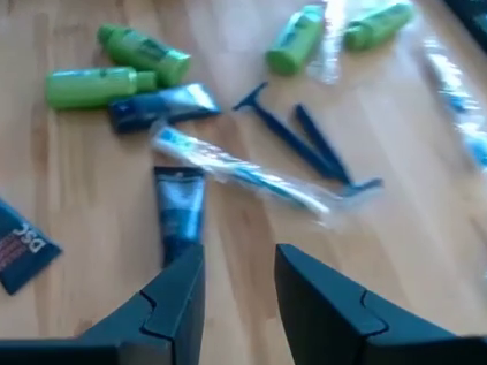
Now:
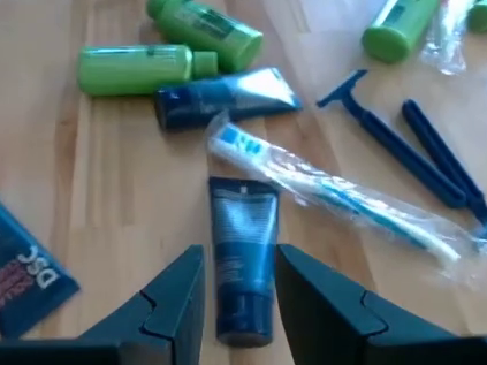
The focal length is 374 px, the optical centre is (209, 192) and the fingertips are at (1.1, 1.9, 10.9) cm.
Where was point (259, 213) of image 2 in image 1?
[191, 190]
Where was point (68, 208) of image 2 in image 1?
[46, 194]
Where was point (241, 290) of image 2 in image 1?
[178, 239]
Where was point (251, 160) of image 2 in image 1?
[184, 153]
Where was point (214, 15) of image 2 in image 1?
[152, 43]
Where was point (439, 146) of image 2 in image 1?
[318, 136]
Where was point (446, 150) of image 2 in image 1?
[322, 138]
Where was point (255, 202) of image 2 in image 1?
[187, 182]
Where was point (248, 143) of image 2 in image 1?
[180, 140]
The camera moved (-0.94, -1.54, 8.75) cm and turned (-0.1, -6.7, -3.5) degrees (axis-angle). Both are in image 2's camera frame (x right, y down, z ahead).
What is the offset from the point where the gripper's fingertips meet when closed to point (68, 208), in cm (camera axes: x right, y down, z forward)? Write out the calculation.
Match in image 1: (46, 194)
Lens distortion: small
With the camera's turn undone = (46, 194) rotated by (0.1, 6.7, 3.5) degrees = (96, 185)
Shift in x = 96 - 68 = 28 px
Pixels from centre = 96 - 209 = -113 px
Depth = (focal length × move right - pixels from centre × move ahead) / shift = (374 × (-0.94) - (-113) × 8.75) / 28 = (-351.56 - (-988.75)) / 28 = 637.19 / 28 = 22.8 cm
Right of the camera = (x - centre x) × depth / focal length = (68 - 209) × 22.8 / 374 = -8.6 cm
Down from the camera = (y - centre y) × depth / focal length = (208 - 192) × 22.8 / 374 = 1.0 cm
From the fingertips = (right, down, depth) - fingertips = (-8.6, 1.0, 22.8) - (1.1, 1.9, 10.9) = (-9.7, -0.9, 11.9) cm
Between the fingers? no
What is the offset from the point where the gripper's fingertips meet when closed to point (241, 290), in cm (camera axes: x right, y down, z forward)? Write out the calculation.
Match in image 1: (178, 239)
Lens distortion: small
With the camera's turn undone = (178, 239) rotated by (0.1, 6.7, 3.5) degrees = (219, 238)
Shift in y = 238 - 290 = -52 px
Pixels from centre = 238 - 192 = 46 px
Depth = (focal length × move down - pixels from centre × move ahead) / shift = (374 × (-1.54) - 46 × 8.75) / (-52) = (-575.96 - 402.5) / (-52) = -978.46 / (-52) = 18.8 cm
Right of the camera = (x - centre x) × depth / focal length = (241 - 209) × 18.8 / 374 = 1.6 cm
Down from the camera = (y - centre y) × depth / focal length = (290 - 192) × 18.8 / 374 = 4.9 cm
From the fingertips = (right, down, depth) - fingertips = (1.6, 4.9, 18.8) - (1.1, 1.9, 10.9) = (0.5, 3.0, 7.9) cm
Between the fingers? no
